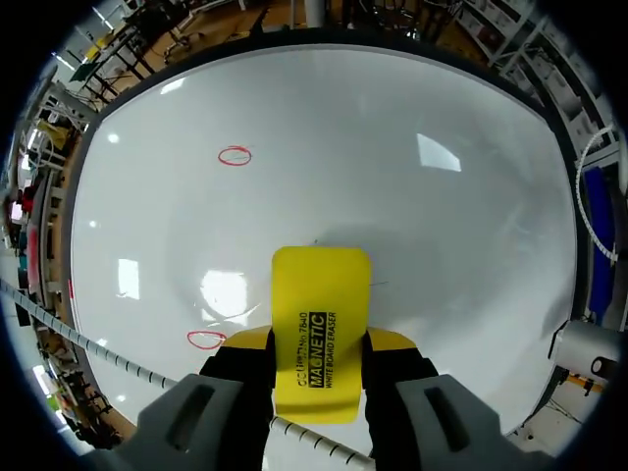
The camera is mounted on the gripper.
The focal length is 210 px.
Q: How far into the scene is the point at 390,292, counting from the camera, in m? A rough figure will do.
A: 0.14 m
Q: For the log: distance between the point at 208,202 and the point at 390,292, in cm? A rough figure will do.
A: 16 cm
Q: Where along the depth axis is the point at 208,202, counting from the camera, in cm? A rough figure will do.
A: 15 cm
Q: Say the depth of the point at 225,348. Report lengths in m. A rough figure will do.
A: 0.07 m
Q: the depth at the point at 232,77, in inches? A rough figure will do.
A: 6 in
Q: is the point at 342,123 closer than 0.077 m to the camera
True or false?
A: False
